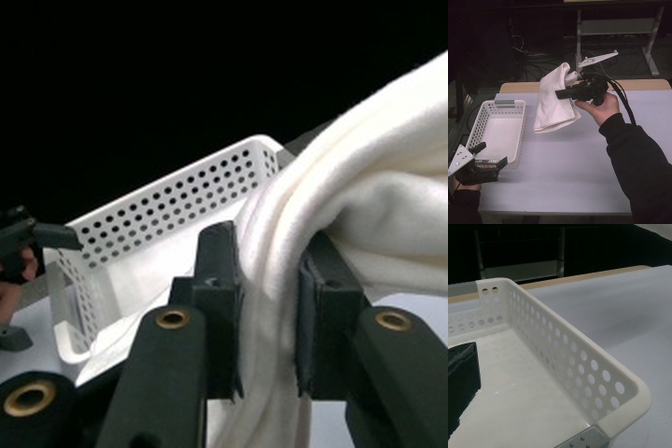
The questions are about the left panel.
Question: Checking: how far is the point at (27, 357) from my camera right now? I need it in cm.
Answer: 40.9 centimeters

Question: How far from the point at (97, 329) is the point at (29, 239)? I need it in cm.
Answer: 10.8 centimeters

Question: Compute the depth of the point at (97, 329) in camera coordinates. I need it in cm.
Answer: 39.2 centimeters

Question: how far between the point at (51, 334) and the point at (100, 324)
I need it in cm.
Answer: 6.4 centimeters

Question: Calculate the distance from the point at (27, 357) to the point at (114, 314). I need it in cm.
Answer: 9.7 centimeters

